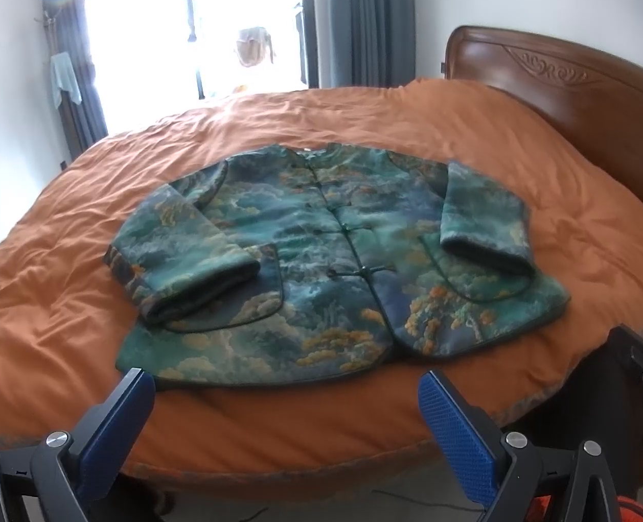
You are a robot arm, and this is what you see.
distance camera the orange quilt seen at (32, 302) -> 336 mm.
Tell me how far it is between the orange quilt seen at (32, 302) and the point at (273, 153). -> 557 mm.
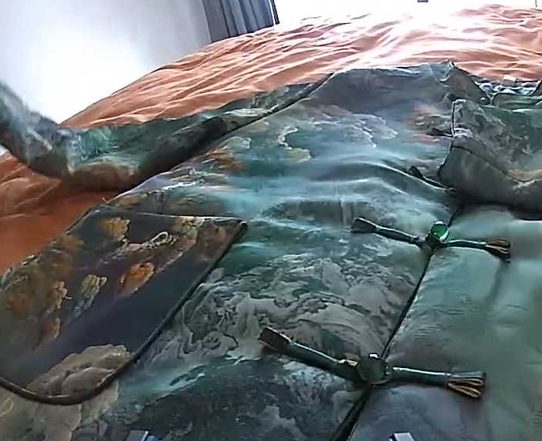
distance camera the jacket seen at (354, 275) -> 212 mm.
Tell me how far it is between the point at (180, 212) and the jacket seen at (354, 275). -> 139 mm.
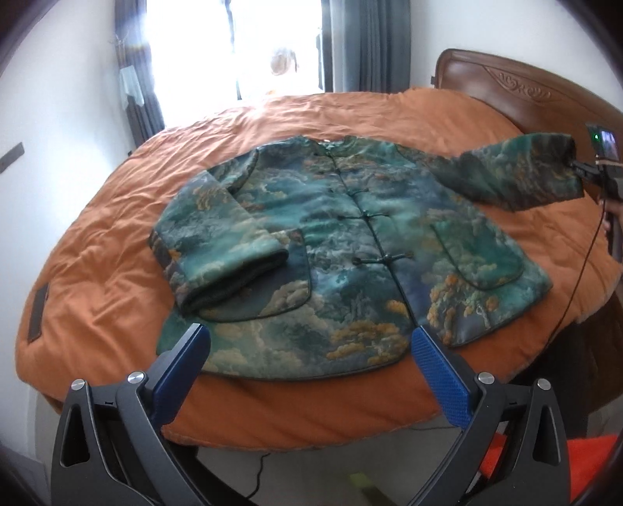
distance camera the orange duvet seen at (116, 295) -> 273 mm.
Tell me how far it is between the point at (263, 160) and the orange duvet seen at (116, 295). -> 418 mm.
